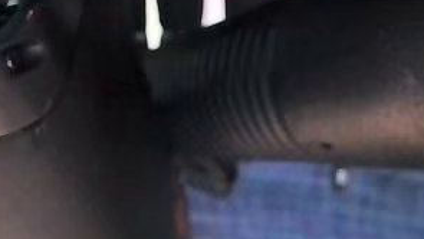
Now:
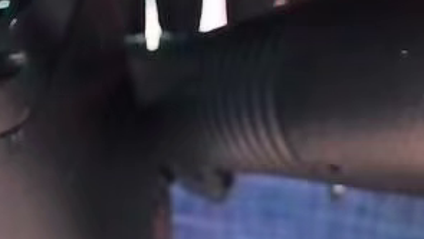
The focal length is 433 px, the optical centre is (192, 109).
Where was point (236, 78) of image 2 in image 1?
moved
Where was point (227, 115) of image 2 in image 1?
moved
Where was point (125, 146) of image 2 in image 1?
moved
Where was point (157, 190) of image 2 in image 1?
on the gripper
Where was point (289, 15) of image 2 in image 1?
on the gripper
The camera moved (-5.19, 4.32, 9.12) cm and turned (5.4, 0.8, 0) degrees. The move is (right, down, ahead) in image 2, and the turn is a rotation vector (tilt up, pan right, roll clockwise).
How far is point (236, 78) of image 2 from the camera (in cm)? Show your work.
In image 1: it moved, so can't triangulate
Depth ≈ 7.3 cm
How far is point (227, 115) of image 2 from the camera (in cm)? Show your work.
In image 1: it moved, so can't triangulate
Depth ≈ 7.3 cm
